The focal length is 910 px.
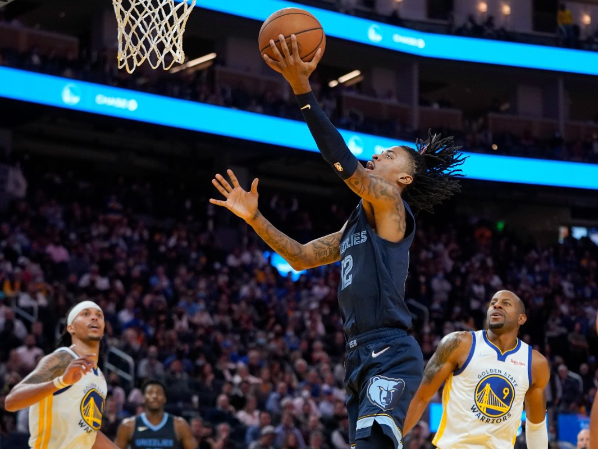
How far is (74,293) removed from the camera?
47.7ft

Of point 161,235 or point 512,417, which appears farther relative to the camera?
point 161,235

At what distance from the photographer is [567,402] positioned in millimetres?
15956

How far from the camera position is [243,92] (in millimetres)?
21528

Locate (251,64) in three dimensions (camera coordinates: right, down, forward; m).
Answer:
(-1.27, -4.26, 24.26)

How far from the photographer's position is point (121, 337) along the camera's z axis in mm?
13627

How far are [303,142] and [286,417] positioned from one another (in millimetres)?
10964

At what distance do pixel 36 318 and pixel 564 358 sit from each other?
11.4 m

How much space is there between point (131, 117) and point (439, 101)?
1114cm

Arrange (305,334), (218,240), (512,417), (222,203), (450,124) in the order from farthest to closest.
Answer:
(450,124), (218,240), (305,334), (512,417), (222,203)

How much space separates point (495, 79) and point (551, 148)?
370 centimetres

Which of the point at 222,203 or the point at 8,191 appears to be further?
the point at 8,191

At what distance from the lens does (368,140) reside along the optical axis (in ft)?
73.5

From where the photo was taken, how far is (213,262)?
61.2 ft

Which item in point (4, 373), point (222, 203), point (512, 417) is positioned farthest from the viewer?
point (4, 373)

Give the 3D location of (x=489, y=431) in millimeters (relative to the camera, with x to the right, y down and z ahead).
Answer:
(1275, 1385, 6104)

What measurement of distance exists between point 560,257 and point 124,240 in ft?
41.8

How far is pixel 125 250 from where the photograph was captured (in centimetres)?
1691

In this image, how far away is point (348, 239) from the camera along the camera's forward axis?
15.4ft

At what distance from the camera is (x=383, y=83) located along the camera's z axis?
26.9 m

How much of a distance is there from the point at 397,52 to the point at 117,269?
12.4 meters

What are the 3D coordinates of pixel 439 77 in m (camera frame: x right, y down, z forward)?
(4.33, -4.54, 28.10)

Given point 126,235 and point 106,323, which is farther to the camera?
point 126,235
